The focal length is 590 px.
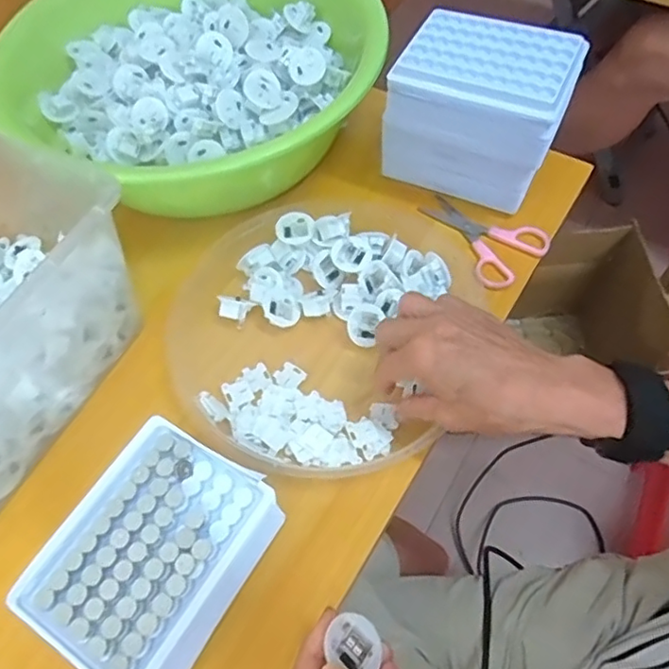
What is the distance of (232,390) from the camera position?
17.50 inches

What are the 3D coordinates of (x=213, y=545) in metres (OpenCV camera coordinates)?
(-0.069, 0.121, 0.338)

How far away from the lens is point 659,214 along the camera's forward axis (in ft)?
3.735

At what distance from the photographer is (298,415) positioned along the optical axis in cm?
43.3

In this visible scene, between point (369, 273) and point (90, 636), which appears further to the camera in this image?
point (369, 273)

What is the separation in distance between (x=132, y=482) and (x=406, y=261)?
26.4 centimetres

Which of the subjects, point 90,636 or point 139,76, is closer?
point 90,636

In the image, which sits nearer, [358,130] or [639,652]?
[639,652]

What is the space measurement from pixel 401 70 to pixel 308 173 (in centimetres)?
14.5

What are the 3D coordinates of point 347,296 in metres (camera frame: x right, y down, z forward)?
(0.010, -0.031, 0.473)

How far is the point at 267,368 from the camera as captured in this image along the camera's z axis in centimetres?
45.9

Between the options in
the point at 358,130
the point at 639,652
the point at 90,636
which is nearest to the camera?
the point at 90,636

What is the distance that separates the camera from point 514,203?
0.503 m

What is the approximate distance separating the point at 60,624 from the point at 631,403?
1.083 ft

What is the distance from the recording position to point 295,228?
19.46 inches

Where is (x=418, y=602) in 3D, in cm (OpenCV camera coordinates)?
(6.6, 21.2, 46.9)

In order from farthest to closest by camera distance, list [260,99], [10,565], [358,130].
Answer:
[358,130]
[260,99]
[10,565]

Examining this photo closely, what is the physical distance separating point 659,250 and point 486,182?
0.748 meters

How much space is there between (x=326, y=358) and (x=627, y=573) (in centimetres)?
27.8

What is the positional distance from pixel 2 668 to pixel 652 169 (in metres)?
1.370

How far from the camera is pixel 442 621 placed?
0.453 m

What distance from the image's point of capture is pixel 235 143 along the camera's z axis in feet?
1.650

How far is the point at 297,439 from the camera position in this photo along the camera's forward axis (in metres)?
0.417
